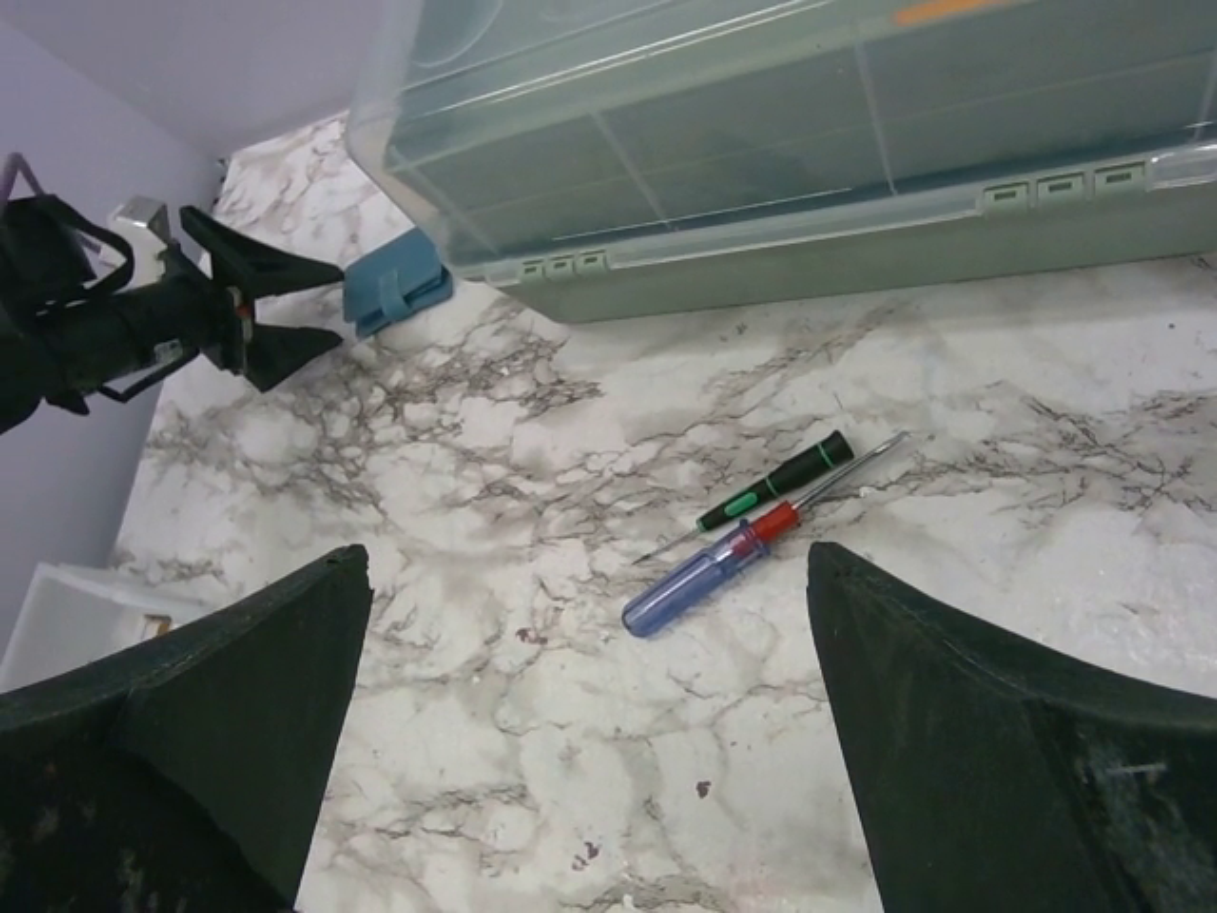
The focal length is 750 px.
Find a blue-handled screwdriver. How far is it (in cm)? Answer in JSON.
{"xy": [725, 560], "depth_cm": 42.2}
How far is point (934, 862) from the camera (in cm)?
8.9
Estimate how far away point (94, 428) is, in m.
0.78
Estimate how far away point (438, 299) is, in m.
0.62
